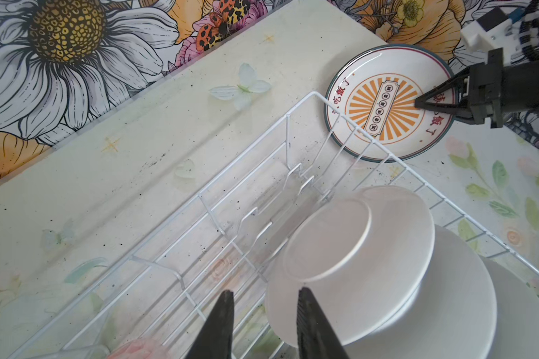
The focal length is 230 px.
Operator: With respect to the image's vertical axis, is the dish rack at 210,250 displaced down or up from the round white dark-rimmed plate at 376,87?
Robot: Down.
Operator: Getting the round white dark-rimmed plate at 376,87 to the dish rack at 210,250 means moving it which way on screen, right or left?
Robot: Left.
